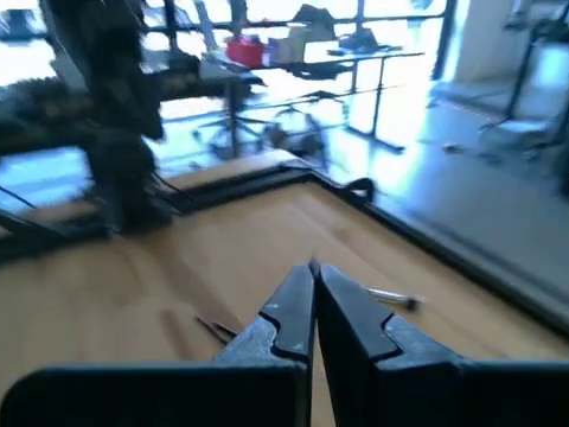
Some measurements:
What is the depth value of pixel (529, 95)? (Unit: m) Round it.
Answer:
3.60 meters.
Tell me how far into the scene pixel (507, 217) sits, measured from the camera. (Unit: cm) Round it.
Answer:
235 centimeters.
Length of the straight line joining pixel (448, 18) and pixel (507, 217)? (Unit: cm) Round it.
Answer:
311 centimeters.
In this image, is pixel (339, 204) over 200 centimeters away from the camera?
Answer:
No.
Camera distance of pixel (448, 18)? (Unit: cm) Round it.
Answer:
440 centimeters.
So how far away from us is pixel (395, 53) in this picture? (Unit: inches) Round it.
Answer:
112 inches.
